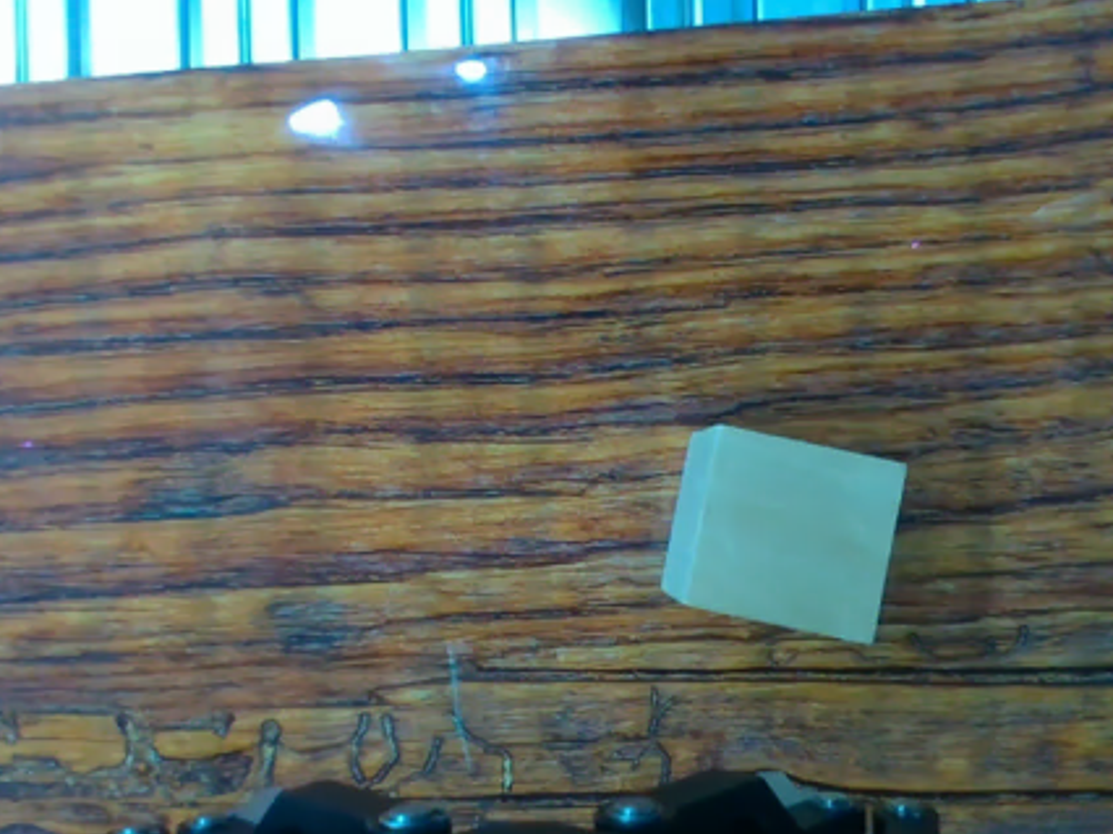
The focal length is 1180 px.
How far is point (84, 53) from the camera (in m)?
0.43
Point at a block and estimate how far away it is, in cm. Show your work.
Location: (787, 505)
Edge pixels: (765, 620), (802, 443)
Apparent span = √((802 - 765)² + (620 - 443)²) = 181 px
True span ≈ 5.7 cm
Distance = focal length · true span / apparent span = 1180 · 5.7 / 181 = 37.2 cm
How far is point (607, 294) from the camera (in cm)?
42.8
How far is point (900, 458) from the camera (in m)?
0.43
